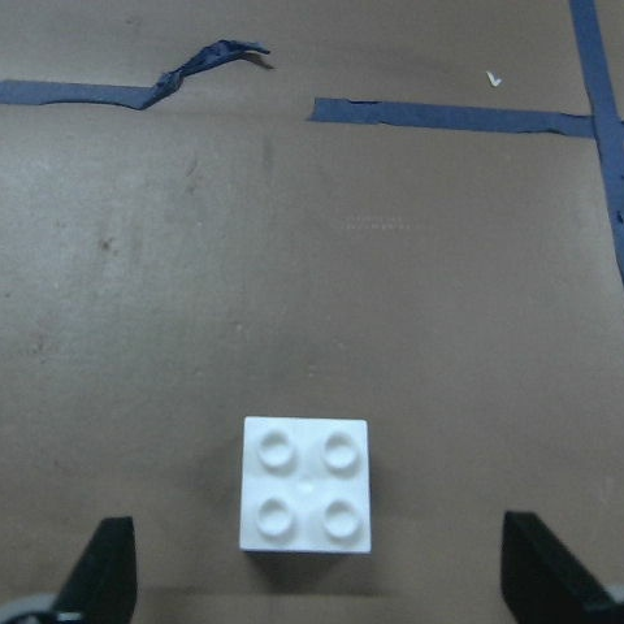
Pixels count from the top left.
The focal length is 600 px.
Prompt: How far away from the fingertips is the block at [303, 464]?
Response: 2.1 centimetres

